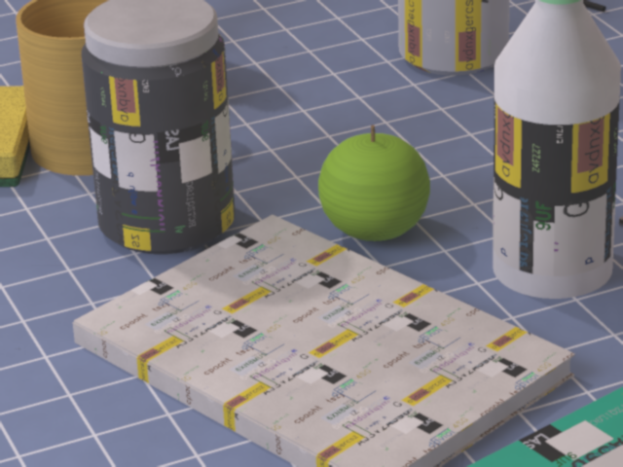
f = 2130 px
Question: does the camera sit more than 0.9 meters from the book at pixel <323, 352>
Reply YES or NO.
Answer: YES

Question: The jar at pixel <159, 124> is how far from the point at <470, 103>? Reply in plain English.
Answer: Looks like 0.29 meters.

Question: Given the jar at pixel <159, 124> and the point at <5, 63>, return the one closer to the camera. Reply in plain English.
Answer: The jar at pixel <159, 124> is closer to the camera.

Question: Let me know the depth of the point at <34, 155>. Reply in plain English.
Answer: Roughly 1.38 meters from the viewpoint.

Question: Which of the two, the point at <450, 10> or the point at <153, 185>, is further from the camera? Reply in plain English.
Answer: It's the point at <450, 10>.

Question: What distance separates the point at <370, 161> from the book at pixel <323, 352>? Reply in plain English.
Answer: ~0.15 meters

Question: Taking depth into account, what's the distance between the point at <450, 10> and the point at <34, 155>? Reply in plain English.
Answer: Roughly 0.30 meters.

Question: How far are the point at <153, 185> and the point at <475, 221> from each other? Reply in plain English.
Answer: It's about 0.20 meters.

